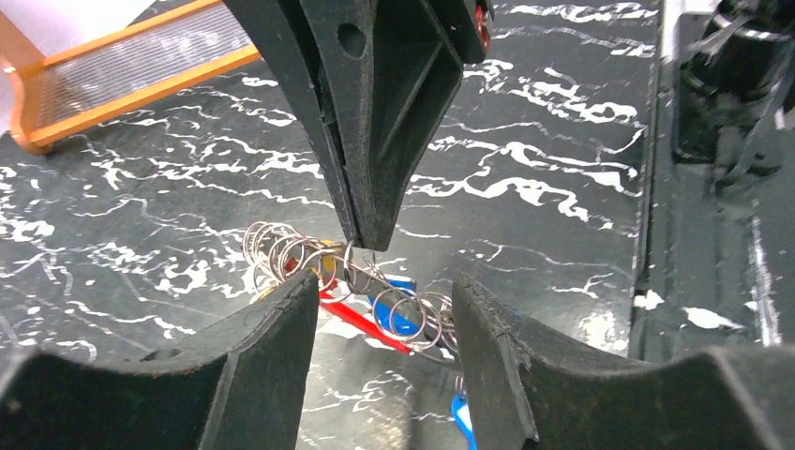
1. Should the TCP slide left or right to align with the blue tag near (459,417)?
Right
